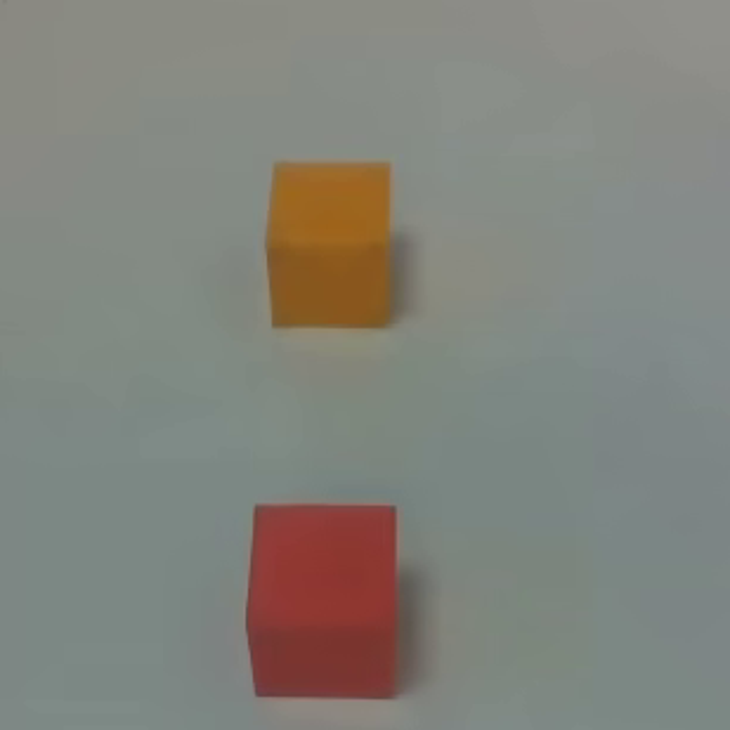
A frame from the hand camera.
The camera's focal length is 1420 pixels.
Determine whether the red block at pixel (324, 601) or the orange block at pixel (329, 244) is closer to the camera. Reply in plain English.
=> For the red block at pixel (324, 601) versus the orange block at pixel (329, 244), closer to the camera is the red block.
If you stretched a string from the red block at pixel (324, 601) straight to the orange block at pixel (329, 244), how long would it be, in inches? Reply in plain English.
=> Going straight from the red block at pixel (324, 601) to the orange block at pixel (329, 244) covers 5.7 inches.
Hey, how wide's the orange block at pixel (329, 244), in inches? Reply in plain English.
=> The width across the orange block at pixel (329, 244) works out to 1.6 inches.
